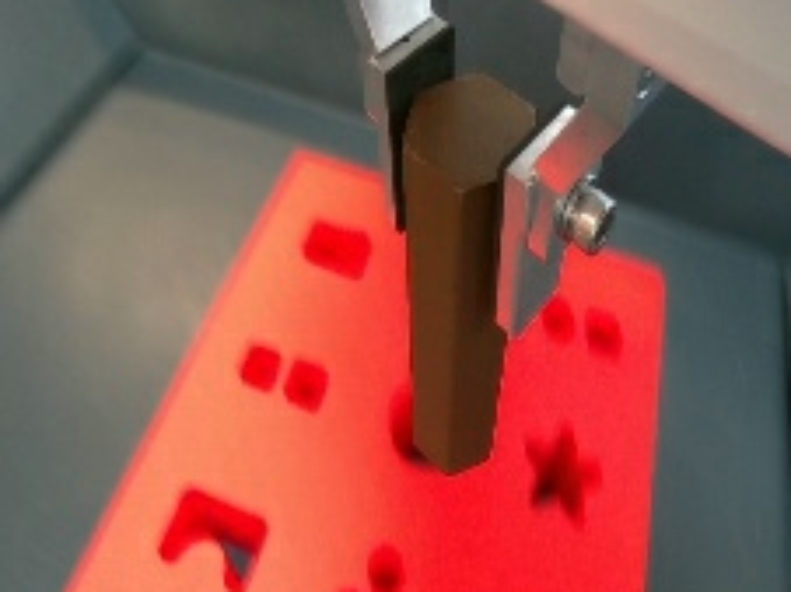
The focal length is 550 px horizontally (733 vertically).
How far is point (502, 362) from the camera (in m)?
0.167
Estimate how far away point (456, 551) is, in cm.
23.8
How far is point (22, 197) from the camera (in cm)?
38.2
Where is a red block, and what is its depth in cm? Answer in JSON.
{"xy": [278, 551], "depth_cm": 23.4}
